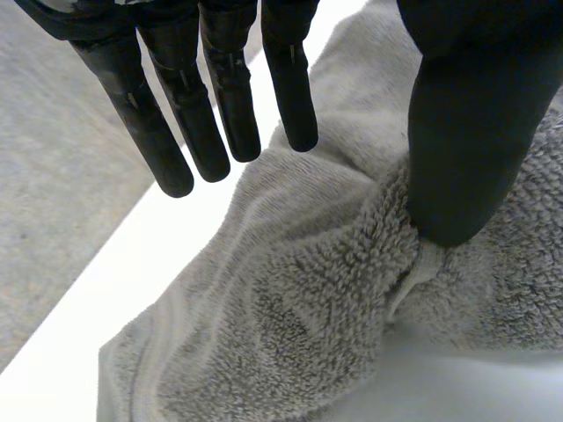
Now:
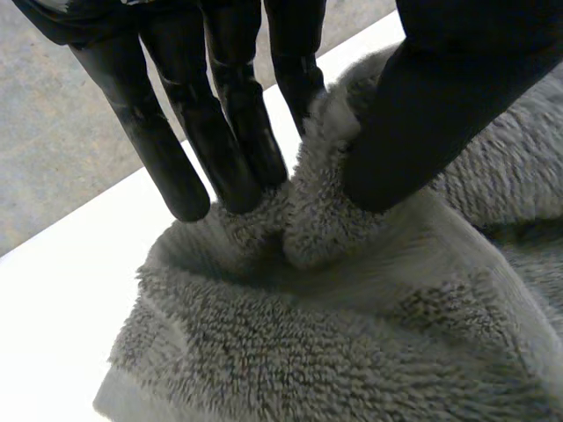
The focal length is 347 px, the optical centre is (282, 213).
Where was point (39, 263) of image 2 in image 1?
out of view
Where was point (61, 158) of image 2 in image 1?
out of view
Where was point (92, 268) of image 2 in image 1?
out of view
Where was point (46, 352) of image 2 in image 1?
out of view
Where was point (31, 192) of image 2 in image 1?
out of view
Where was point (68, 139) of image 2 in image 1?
out of view
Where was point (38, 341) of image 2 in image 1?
out of view
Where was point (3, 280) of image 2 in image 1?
out of view
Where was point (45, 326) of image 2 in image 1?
out of view
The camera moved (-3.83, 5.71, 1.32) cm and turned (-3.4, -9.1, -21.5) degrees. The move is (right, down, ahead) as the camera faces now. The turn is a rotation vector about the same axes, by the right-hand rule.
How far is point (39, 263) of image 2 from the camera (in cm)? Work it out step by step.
Match in image 1: out of view, so can't triangulate
Estimated depth ~ 41.7 cm
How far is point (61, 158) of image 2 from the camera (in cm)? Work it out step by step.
Match in image 1: out of view, so can't triangulate
Estimated depth ~ 54.1 cm
